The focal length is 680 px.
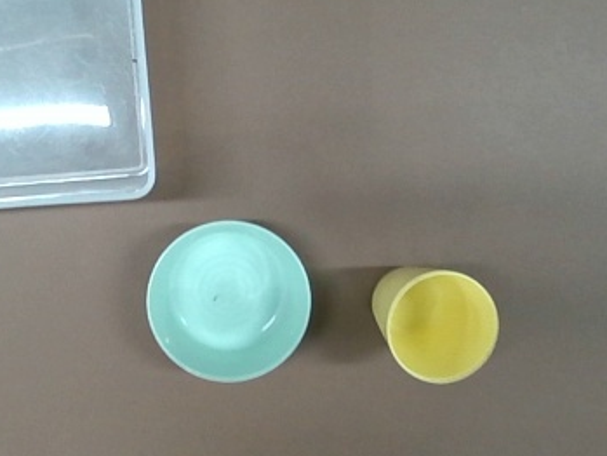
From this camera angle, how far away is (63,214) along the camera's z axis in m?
0.506

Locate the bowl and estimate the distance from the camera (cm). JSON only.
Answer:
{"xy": [228, 300], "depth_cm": 53.0}

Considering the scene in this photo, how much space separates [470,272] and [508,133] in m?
0.111

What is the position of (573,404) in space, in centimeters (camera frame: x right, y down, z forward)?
(21.8, 14.6, 58.1)

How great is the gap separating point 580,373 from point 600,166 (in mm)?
167

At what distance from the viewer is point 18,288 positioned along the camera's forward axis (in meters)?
0.507

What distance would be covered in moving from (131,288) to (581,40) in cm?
39.3

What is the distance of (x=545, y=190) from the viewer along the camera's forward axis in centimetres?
55.7

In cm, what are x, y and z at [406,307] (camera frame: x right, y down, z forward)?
(7.8, 6.2, 54.3)

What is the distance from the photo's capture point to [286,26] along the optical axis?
514 mm

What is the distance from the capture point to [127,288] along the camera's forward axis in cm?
52.0

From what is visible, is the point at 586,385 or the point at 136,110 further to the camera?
the point at 586,385

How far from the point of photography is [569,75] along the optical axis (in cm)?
54.8

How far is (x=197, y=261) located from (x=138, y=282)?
0.164 ft

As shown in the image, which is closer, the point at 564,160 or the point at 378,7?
the point at 378,7

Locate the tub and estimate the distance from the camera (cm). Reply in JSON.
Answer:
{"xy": [143, 89], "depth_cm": 42.9}

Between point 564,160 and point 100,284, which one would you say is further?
point 564,160

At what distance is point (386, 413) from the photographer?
0.561 metres

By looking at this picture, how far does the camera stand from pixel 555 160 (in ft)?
1.821

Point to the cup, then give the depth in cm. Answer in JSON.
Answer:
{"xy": [442, 326], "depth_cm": 52.5}
